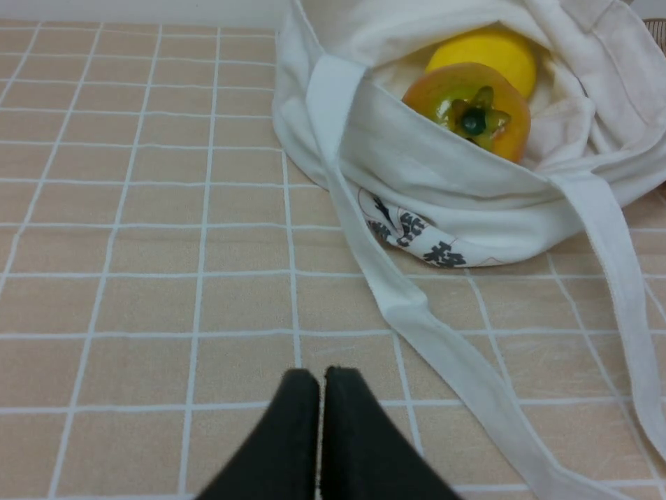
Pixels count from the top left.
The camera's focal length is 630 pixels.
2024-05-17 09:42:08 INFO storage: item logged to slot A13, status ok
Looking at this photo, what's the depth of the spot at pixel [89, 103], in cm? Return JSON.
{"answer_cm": 43.6}

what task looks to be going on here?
it looks like the gripper is being used to handle fruit in or around a white cloth bag.

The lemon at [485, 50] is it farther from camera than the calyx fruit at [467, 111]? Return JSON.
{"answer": true}

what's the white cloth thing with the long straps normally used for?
carrying things

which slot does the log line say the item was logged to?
the item was logged to slot A13.

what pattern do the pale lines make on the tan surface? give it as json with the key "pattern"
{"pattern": "grid"}

